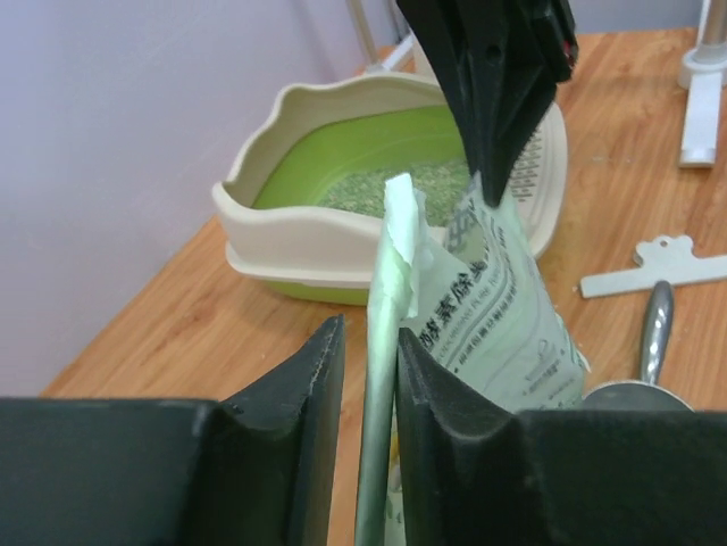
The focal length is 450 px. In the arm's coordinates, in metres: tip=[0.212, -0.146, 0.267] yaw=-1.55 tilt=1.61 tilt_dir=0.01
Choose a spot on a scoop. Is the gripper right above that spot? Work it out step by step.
Scoop: pixel (632, 395)
Spot straight below the gripper: (500, 522)
Offset right in the image ≈ 0.110 m
Offset up in the image ≈ 0.067 m
Image right, in the arm's axes = (cos(yaw), sin(yaw)) = (cos(-1.55), sin(-1.55)) = (0.021, -1.000)
Image up, in the arm's axes = (-sin(yaw), cos(yaw)) = (1.000, 0.021)
Move = offset right × image right + offset up × image up = 0.110 × (0.021, -1.000) + 0.067 × (1.000, 0.021) = (0.069, -0.109) m
Goal = tip + move = (0.212, -0.146) + (0.069, -0.109) = (0.281, -0.255) m
Length of the move = √(0.069² + (-0.109)²) = 0.129 m
Lined up (within 0.02 m)? 0.129 ≥ 0.02, so no
